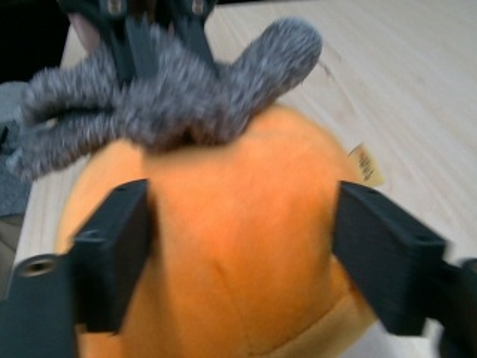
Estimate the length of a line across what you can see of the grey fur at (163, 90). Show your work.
Real size ≈ 12.0 cm
Edges: (21, 117), (316, 61)
Size in pixels = √((316 − 21)² + (117 − 61)²) = 300 px
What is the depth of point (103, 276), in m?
0.064
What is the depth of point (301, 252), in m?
0.086
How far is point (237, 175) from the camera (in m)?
0.106
